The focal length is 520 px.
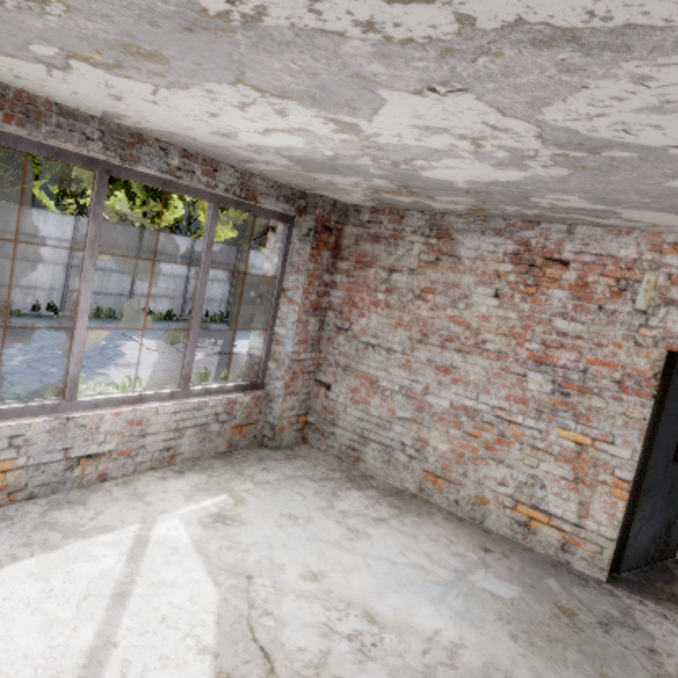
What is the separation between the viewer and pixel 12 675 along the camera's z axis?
8.65 feet

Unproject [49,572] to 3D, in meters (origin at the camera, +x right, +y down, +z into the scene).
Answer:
(-1.98, 1.58, 3.44)

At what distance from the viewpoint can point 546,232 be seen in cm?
539

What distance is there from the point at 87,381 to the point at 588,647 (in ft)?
35.1

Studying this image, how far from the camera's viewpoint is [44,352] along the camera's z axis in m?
13.2

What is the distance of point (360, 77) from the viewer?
2.25 meters

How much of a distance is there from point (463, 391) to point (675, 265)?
2.24 m

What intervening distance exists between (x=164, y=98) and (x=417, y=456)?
4609 millimetres

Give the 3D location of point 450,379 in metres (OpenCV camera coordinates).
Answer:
(1.19, 0.44, 5.94)

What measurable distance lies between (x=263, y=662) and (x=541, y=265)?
427cm

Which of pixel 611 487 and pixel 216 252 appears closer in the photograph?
pixel 611 487

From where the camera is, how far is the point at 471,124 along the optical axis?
105 inches

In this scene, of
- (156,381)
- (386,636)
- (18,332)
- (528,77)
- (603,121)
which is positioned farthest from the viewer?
(18,332)

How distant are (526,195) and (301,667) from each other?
367 centimetres

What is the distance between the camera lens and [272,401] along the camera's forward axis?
656 cm

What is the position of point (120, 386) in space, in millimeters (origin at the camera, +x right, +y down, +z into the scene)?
(-4884, 1037, 11203)

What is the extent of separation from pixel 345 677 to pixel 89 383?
10082 mm

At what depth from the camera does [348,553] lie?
181 inches

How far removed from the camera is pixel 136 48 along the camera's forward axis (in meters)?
2.29

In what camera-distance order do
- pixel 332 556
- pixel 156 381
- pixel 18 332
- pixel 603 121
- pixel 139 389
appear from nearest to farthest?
pixel 603 121
pixel 332 556
pixel 139 389
pixel 156 381
pixel 18 332

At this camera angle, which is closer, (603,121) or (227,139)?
(603,121)

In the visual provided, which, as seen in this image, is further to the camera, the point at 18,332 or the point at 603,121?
the point at 18,332

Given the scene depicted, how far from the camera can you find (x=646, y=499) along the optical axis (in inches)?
212
